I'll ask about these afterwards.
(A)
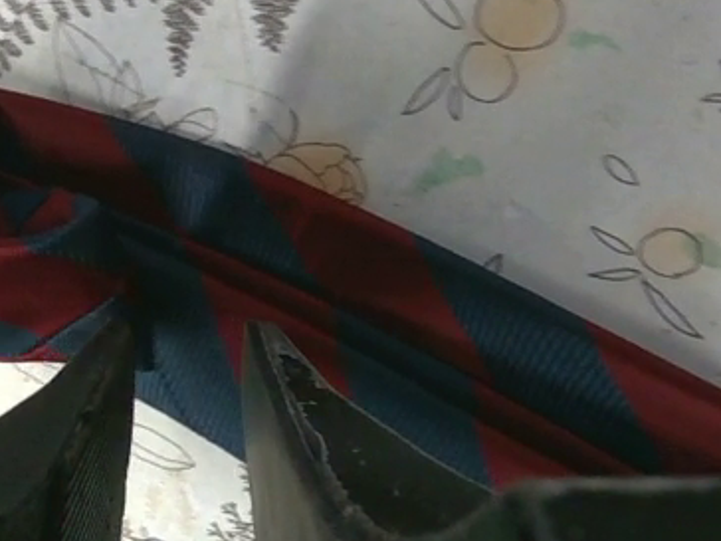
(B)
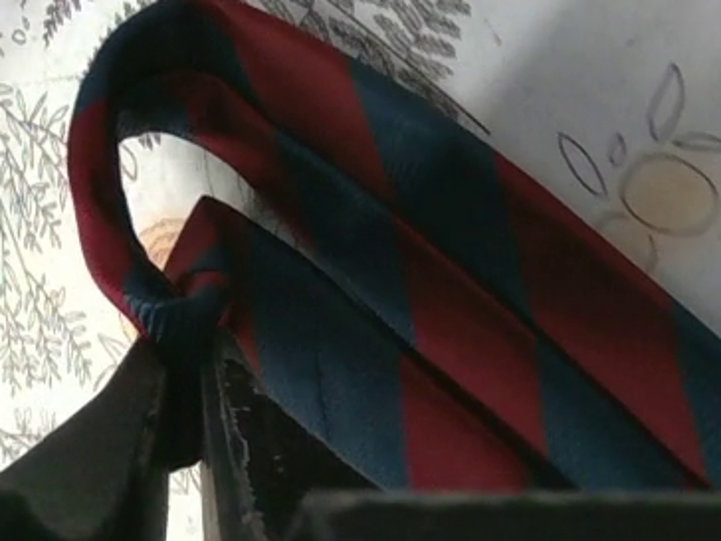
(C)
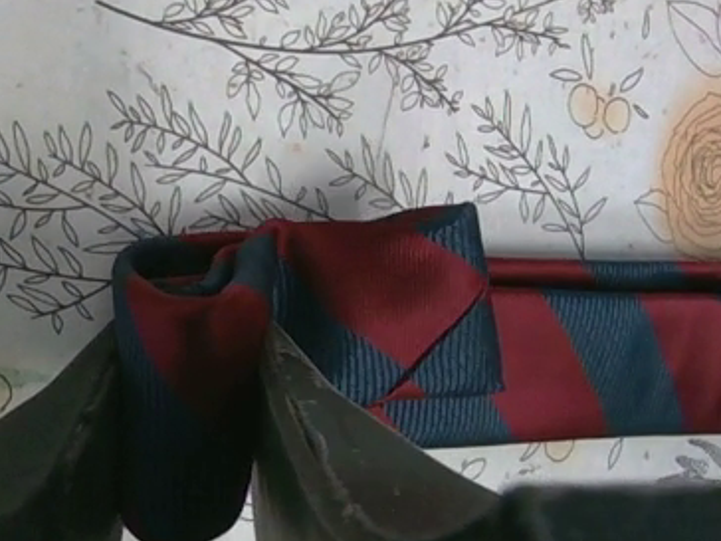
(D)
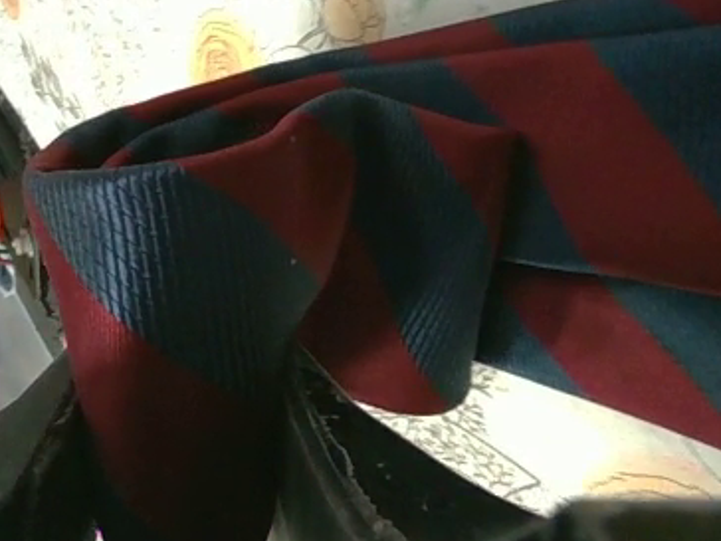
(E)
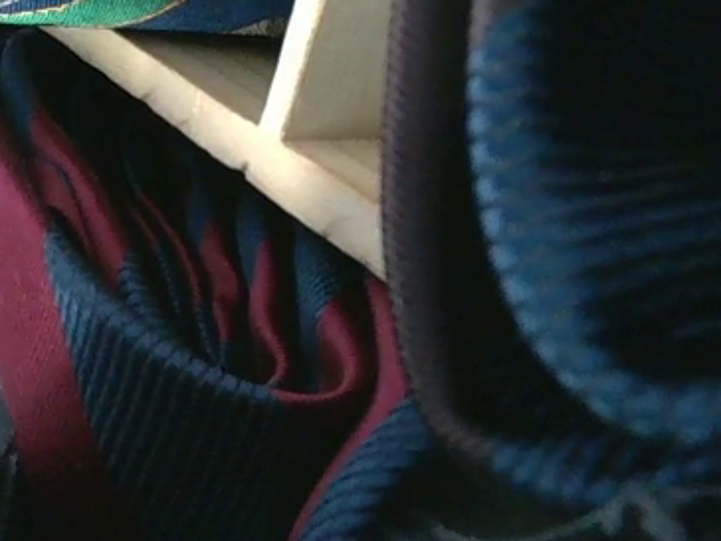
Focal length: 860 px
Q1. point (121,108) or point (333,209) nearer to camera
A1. Point (333,209) is closer to the camera.

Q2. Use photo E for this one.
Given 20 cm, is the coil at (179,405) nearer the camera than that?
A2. Yes

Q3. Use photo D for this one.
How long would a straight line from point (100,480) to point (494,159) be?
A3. About 7.0 cm.

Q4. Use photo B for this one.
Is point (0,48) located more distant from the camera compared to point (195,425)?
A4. Yes

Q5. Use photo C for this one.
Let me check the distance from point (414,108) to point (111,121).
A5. The distance is about 6.3 cm.

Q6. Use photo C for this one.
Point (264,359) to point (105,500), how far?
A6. roughly 3.0 cm

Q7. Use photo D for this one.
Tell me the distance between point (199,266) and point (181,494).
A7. It's about 3.2 cm.

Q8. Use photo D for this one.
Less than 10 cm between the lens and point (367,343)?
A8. No

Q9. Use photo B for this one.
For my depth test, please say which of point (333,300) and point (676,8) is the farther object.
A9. Point (333,300) is more distant.

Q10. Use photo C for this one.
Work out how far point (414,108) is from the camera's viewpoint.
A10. Maybe 17.6 cm.

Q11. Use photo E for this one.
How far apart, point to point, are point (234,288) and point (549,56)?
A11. About 5.4 cm apart.

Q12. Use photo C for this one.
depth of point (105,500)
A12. Roughly 10.7 cm.

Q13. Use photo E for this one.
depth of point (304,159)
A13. Approximately 8.7 cm.

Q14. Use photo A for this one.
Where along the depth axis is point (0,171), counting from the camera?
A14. Estimated at 16.0 cm.

